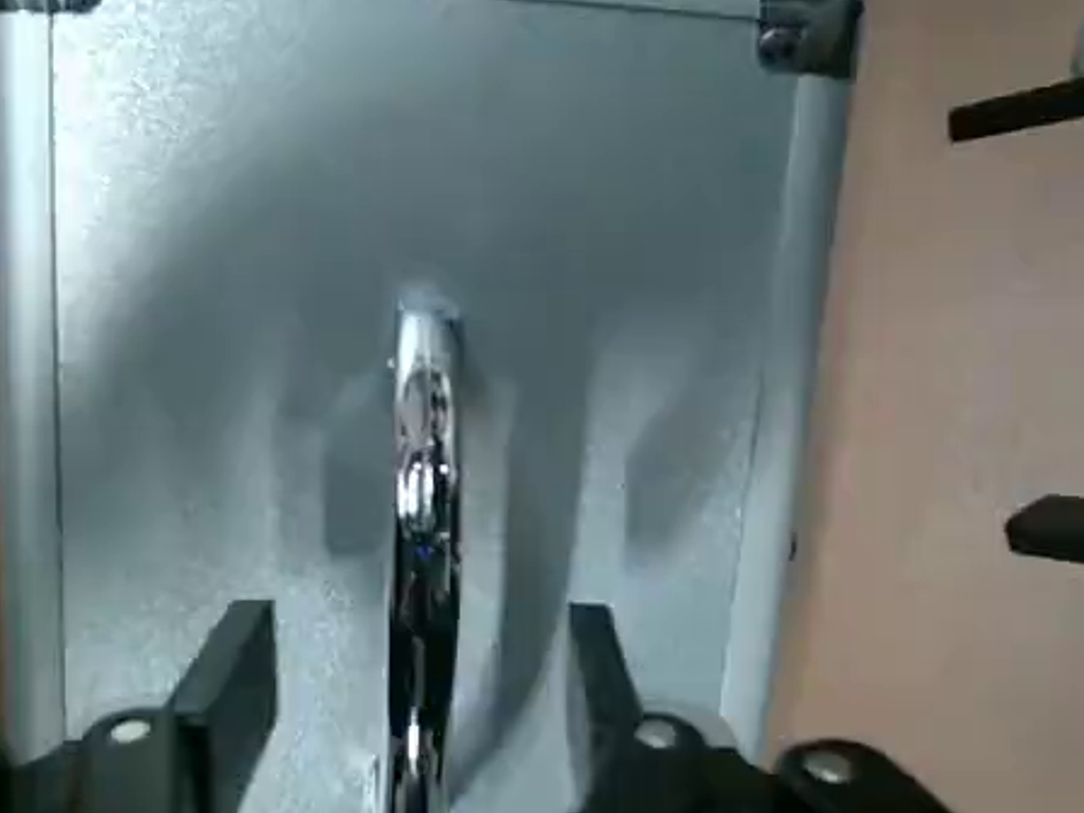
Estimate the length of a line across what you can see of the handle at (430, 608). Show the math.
True size ≈ 1.0 cm
Edges: (389, 606), (457, 610)
Size in the image = √((457 - 389)² + (610 - 606)²) = 68 px
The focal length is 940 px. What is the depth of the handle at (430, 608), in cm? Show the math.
Depth = focal length · true size / size in the image = 940 · 1.0 / 68 = 13.8 cm
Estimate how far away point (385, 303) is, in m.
0.16
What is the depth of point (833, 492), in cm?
35.6
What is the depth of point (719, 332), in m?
0.17
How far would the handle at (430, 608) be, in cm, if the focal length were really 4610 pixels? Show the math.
Depth = focal length · true size / size in the image = 4610 · 1.0 / 68 = 67.8 cm
